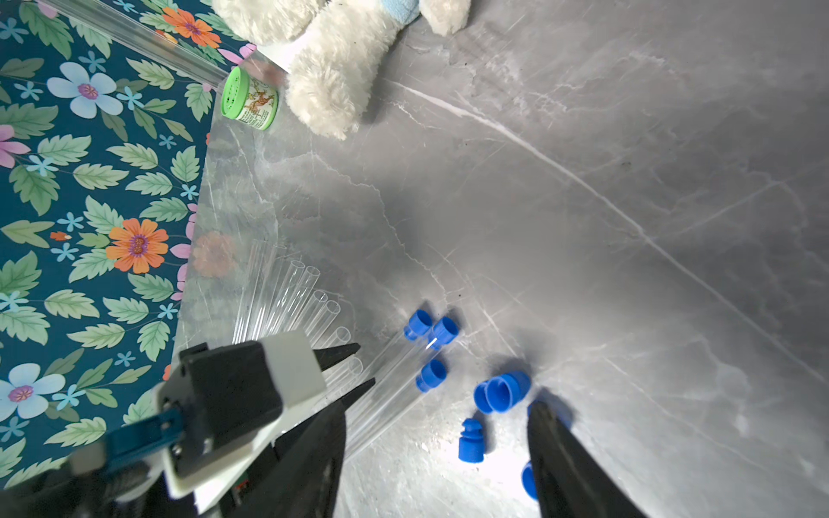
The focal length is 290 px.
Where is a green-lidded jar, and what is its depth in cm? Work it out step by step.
Pixel: (248, 98)
Endpoints: (224, 89), (276, 108)
Apparent size = sqrt((276 - 224)**2 + (108 - 89)**2) = 55 px
Physical size ~ 7.7 cm
Distance = focal length * physical size / apparent size = 290 * 7.7 / 55 = 40.6 cm
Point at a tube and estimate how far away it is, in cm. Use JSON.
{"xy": [326, 314], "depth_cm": 29.6}
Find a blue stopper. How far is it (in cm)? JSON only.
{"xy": [470, 450], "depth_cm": 17.3}
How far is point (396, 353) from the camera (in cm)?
23.4
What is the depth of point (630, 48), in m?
0.164
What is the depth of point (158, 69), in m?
0.607
